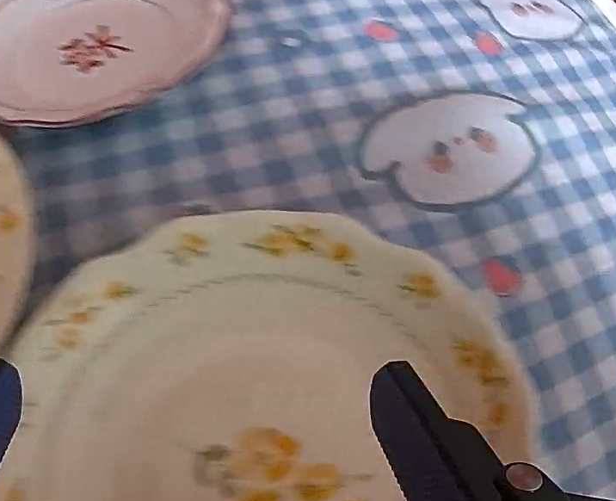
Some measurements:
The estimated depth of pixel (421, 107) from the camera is 30 cm.
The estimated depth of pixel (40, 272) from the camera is 23 cm.
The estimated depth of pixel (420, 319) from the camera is 21 cm.
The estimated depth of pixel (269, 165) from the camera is 27 cm.
